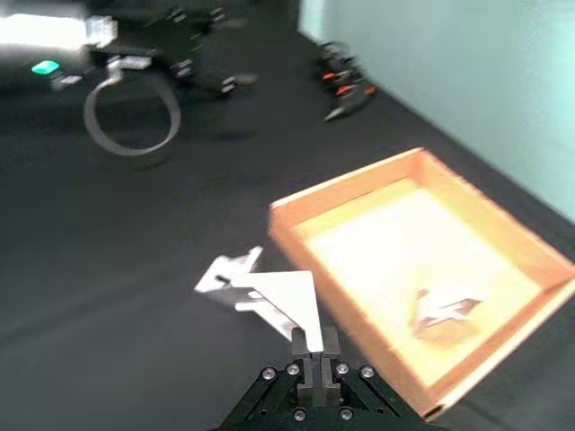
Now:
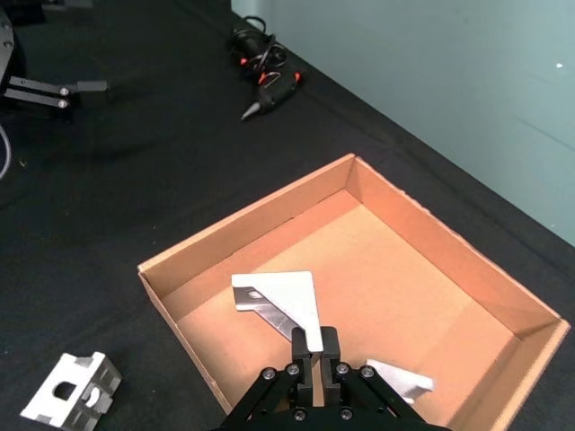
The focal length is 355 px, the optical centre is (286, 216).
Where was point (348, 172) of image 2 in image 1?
[414, 163]
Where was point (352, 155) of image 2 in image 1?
[420, 149]
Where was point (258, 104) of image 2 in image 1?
[340, 109]
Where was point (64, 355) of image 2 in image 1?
[219, 256]
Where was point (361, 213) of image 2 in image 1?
[423, 194]
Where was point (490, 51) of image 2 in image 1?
[531, 85]
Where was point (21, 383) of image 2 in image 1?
[192, 271]
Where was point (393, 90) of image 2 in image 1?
[439, 114]
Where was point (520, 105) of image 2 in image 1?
[556, 133]
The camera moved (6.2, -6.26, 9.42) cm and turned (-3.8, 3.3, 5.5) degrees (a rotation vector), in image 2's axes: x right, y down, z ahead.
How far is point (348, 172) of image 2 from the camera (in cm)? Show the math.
In image 1: (414, 163)
Lens distortion: small
Without the rotation = (414, 163) rotated by (3.8, -3.3, -5.5) degrees = (386, 129)
Parallax in y = 129 - 172 = -43 px
Pixels from centre = 129 - 216 = -87 px
Depth = (focal length × move down - pixels from centre × move ahead) / parallax = (355 × (-6.26) - (-87) × 9.42) / (-43) = (-2222.3 - (-819.54)) / (-43) = -1402.76 / (-43) = 32.6 cm
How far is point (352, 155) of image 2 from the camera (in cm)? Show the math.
In image 1: (420, 149)
Lens distortion: small
Without the rotation = (420, 149) rotated by (3.8, -3.3, -5.5) degrees = (391, 114)
Parallax in y = 114 - 155 = -41 px
Pixels from centre = 114 - 216 = -102 px
Depth = (focal length × move down - pixels from centre × move ahead) / parallax = (355 × (-6.26) - (-102) × 9.42) / (-41) = (-2222.3 - (-960.84)) / (-41) = -1261.46 / (-41) = 30.8 cm
